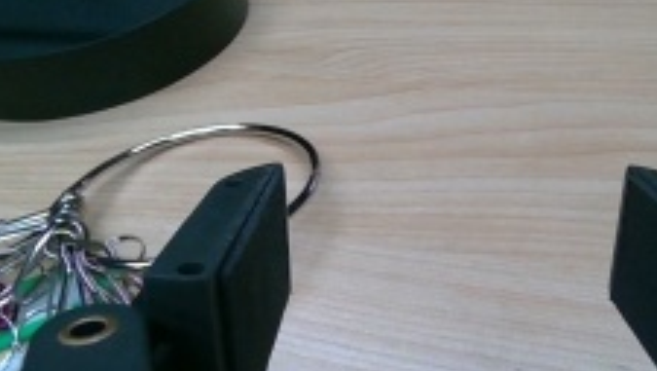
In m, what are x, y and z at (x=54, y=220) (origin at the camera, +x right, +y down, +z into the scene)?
(-0.083, 0.011, 0.205)

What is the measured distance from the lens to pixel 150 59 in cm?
27.4

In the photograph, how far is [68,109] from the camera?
0.275 m

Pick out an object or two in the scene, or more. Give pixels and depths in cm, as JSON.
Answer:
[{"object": "keys", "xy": [1, 278], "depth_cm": 19.9}]

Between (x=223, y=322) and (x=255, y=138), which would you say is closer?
(x=223, y=322)

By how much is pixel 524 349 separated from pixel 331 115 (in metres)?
0.124

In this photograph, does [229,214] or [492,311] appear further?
[492,311]

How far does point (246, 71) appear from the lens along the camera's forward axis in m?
0.286

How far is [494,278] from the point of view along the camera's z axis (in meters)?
0.181

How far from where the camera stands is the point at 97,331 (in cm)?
7.2

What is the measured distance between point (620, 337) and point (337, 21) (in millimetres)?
202

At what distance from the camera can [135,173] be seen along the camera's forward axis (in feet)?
0.800

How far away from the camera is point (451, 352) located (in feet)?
0.546

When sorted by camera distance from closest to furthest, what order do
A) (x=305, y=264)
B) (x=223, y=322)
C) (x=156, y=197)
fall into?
1. (x=223, y=322)
2. (x=305, y=264)
3. (x=156, y=197)

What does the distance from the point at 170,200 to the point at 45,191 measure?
51 millimetres

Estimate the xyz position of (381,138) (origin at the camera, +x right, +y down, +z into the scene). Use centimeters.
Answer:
(2.0, -1.7, 23.6)

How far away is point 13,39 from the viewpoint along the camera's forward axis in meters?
0.338

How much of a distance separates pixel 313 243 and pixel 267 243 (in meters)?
0.113
